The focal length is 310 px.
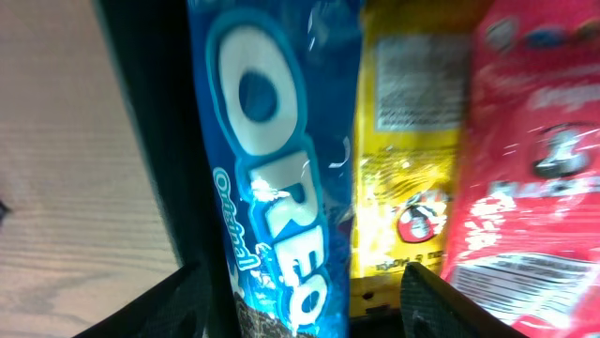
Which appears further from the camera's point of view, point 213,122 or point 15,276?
point 15,276

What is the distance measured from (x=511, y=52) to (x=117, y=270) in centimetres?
25.1

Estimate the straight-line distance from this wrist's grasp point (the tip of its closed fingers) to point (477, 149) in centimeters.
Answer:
7.1

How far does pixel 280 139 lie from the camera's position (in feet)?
0.25

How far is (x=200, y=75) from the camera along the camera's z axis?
77mm

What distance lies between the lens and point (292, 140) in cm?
7.7

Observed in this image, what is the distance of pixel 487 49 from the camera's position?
0.09 metres

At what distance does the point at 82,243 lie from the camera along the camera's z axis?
20.4 cm

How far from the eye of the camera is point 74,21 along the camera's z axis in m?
0.14

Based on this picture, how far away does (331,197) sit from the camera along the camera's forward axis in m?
0.09

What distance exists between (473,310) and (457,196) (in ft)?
0.18

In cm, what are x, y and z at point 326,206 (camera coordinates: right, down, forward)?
(0.7, 1.0, 8.7)

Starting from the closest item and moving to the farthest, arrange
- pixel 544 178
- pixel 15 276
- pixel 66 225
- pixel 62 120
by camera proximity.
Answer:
pixel 544 178
pixel 62 120
pixel 66 225
pixel 15 276

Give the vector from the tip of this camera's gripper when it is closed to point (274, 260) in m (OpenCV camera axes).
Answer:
(-0.008, -0.006, -0.004)

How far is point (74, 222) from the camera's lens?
0.643 ft

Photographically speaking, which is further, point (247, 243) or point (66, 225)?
point (66, 225)

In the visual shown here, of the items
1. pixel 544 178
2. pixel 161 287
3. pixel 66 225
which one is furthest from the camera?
pixel 66 225

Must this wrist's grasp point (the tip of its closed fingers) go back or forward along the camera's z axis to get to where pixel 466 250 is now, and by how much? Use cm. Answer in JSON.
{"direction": "forward", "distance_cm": 2.2}

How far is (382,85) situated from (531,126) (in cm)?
4.5

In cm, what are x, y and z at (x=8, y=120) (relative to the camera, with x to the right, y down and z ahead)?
(-16.1, -2.7, 16.6)

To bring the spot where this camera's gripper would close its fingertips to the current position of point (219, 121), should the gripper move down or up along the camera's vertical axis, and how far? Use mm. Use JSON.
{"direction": "up", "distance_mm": 46}

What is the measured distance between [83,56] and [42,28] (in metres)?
0.02

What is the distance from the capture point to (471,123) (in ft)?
0.32

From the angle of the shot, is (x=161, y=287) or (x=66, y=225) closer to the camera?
(x=161, y=287)

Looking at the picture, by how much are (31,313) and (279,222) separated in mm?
286

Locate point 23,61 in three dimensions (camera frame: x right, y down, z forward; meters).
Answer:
(-0.138, -0.054, 0.150)

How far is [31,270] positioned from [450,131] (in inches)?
11.44
